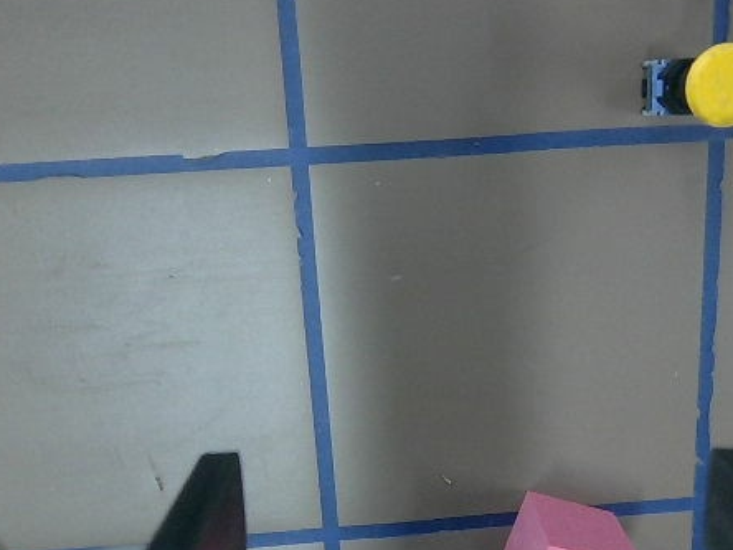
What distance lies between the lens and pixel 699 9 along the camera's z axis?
0.414 metres

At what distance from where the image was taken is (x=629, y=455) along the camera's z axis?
47.9 centimetres

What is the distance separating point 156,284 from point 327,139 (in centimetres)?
12.9

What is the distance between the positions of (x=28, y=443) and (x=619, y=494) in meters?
0.366

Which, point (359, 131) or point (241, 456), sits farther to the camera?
point (241, 456)

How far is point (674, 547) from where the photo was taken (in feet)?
1.622

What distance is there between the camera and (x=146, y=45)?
42.0 centimetres

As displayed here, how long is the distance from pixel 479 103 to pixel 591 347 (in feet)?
0.531

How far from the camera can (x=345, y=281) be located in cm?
45.1

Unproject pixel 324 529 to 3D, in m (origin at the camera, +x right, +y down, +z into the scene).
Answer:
(-0.026, 0.161, 0.491)

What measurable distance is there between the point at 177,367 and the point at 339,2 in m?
0.228

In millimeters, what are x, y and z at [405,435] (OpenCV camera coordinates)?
(24, 99, 475)

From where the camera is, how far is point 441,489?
1.588ft

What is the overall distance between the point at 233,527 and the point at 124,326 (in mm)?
341

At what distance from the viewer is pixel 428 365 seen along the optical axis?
464 mm

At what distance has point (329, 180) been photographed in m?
0.437

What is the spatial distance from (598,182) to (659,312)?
0.295 feet

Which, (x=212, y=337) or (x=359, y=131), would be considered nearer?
(x=359, y=131)

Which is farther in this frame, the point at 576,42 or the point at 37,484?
the point at 37,484

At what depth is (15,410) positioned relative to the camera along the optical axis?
1.545ft

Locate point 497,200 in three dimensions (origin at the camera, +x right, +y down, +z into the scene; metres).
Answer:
(0.075, -0.043, 0.440)
